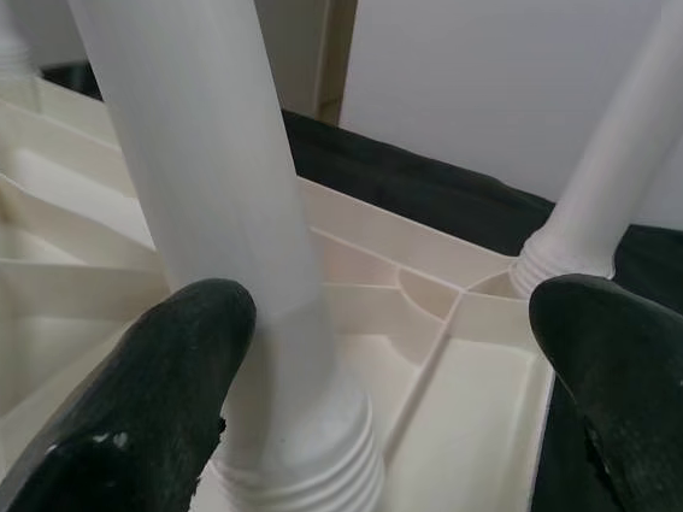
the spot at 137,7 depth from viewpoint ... 9.3 centimetres.
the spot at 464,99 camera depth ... 42.1 centimetres.
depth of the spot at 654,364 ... 6.7 centimetres.
